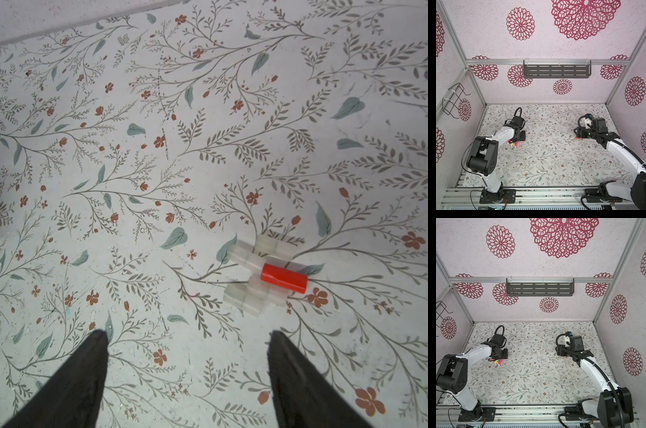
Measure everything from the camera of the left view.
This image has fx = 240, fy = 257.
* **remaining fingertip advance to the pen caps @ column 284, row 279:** 10.2 cm
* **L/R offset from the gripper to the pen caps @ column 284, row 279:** right by 8.9 cm
